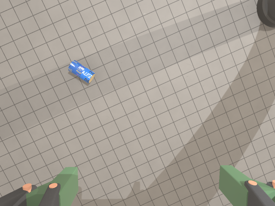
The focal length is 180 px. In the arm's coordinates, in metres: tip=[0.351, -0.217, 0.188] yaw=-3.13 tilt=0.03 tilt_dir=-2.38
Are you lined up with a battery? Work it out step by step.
Battery: pixel (81, 71)
Spot straight below the gripper: (135, 117)
Gap right in the picture ≈ -0.112 m
Gap up in the picture ≈ 0.101 m
Picture right, in the arm's axes = (cos(yaw), sin(yaw)) = (cos(-3.13), sin(-3.13)) = (-1.000, -0.012)
Picture up, in the arm's axes = (-sin(yaw), cos(yaw)) = (0.012, -1.000)
Move = gap right × picture right + gap up × picture up = -0.112 × (-1.000, -0.012) + 0.101 × (0.012, -1.000) = (0.113, -0.100) m
Target = tip + move = (0.351, -0.217) + (0.113, -0.100) = (0.464, -0.317) m
Length of the move = √(0.113² + (-0.100)²) = 0.151 m
Lined up (within 0.02 m)? 0.151 ≥ 0.02, so no
